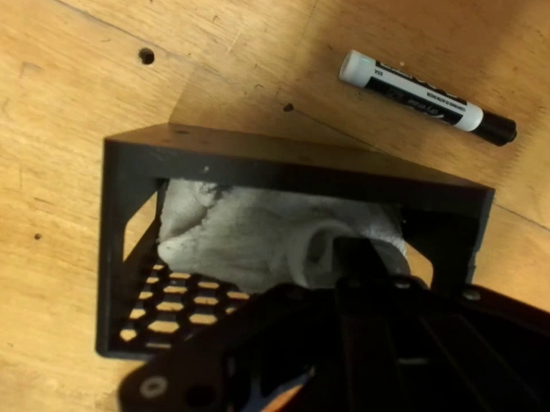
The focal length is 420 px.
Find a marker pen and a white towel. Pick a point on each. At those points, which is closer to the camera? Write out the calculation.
Marker pen: at (427, 96), depth: about 25.3 cm
White towel: at (239, 234), depth: about 19.6 cm
Compare the depths: 19.6 < 25.3
Closer: white towel
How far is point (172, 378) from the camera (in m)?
0.087
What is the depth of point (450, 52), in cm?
26.5
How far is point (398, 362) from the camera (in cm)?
8.7
